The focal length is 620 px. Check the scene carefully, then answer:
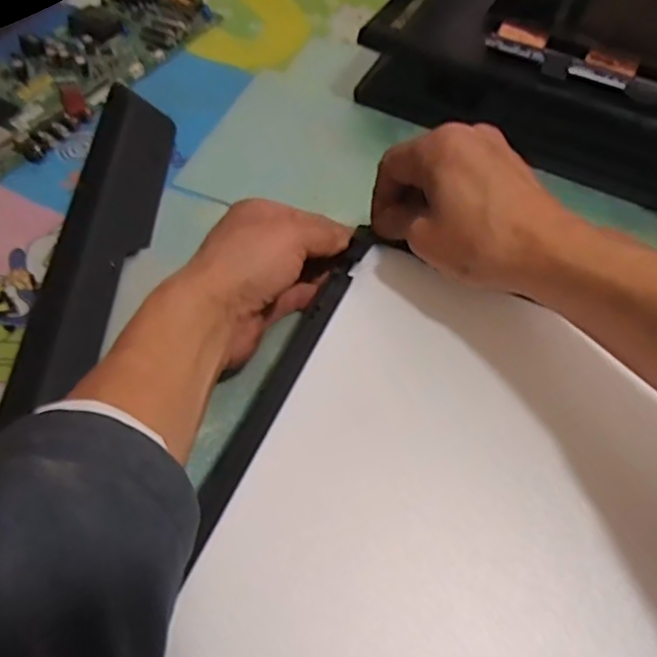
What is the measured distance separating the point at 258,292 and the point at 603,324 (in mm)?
171

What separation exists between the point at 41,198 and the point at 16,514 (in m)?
0.32

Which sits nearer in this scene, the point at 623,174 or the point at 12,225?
the point at 12,225

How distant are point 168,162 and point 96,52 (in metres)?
0.15

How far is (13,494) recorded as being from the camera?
202 mm

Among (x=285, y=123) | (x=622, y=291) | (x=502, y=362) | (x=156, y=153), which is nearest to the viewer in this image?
(x=622, y=291)

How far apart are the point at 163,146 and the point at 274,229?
7.74 inches

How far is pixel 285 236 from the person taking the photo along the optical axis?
1.155 feet

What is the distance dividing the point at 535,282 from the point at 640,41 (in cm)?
140.1

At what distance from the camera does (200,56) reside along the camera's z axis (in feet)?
1.89

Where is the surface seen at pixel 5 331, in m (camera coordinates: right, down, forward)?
(-0.202, 0.002, 0.383)

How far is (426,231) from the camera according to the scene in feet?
1.12

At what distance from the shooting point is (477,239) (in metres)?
0.32

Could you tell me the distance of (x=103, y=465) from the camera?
8.75 inches

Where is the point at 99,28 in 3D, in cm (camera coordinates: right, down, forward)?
(-20.2, -26.4, 55.8)

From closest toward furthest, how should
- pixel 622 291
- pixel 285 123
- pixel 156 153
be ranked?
1. pixel 622 291
2. pixel 156 153
3. pixel 285 123

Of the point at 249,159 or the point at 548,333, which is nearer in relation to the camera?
the point at 548,333

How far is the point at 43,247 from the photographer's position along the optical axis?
0.42 m

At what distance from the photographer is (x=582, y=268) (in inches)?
11.20

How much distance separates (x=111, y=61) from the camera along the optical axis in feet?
1.81

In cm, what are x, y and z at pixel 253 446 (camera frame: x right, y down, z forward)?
(-3.9, 6.1, 31.5)

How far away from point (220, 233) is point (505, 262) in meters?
0.16
